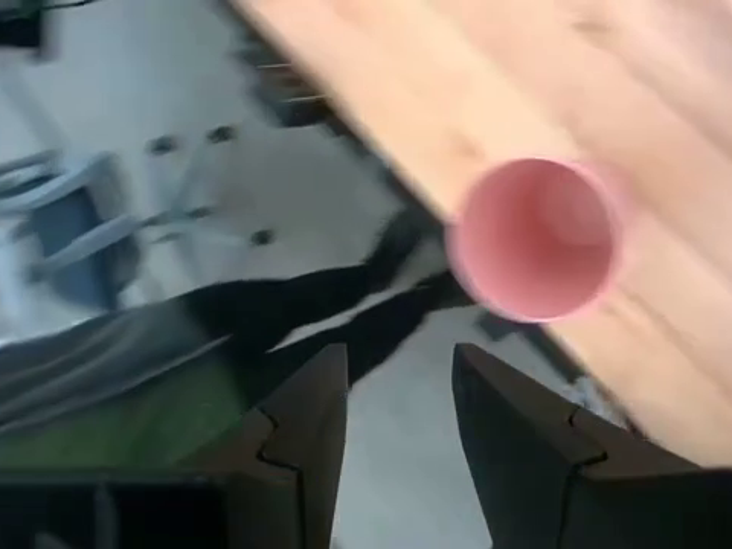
Query: Measure the width of the pink cup from the image. Measure in millimeters. Return JSON.
Result: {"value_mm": 75}
Query: What's the z-distance of the pink cup from the camera? Measure in millimeters. Return JSON.
Result: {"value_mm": 302}
